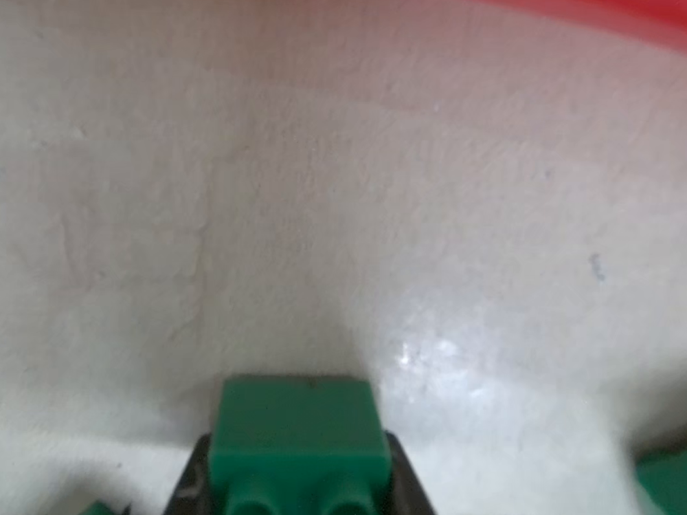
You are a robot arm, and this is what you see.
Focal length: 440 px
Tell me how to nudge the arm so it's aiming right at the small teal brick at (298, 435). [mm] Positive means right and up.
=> (+2, +16)
